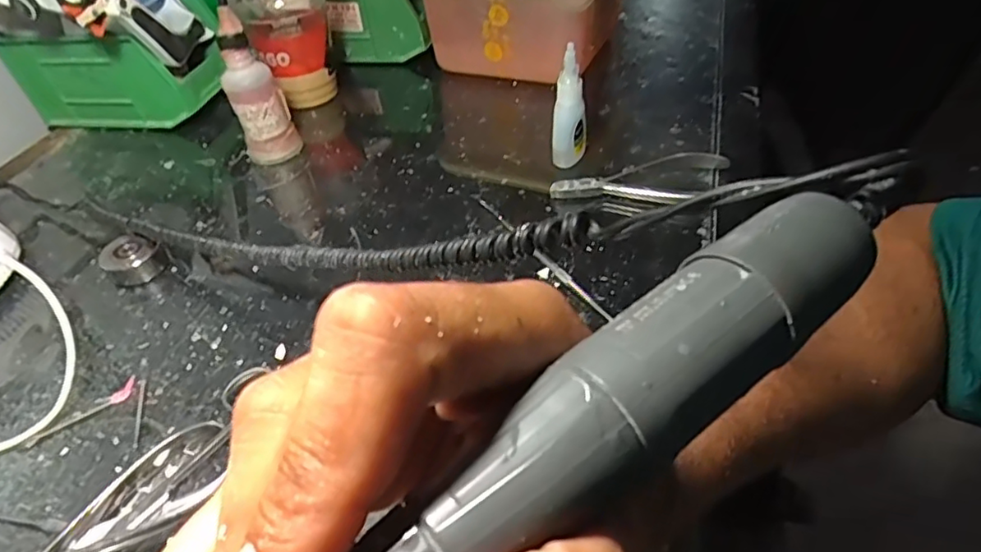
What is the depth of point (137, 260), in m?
0.40
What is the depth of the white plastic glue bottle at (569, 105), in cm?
42.8
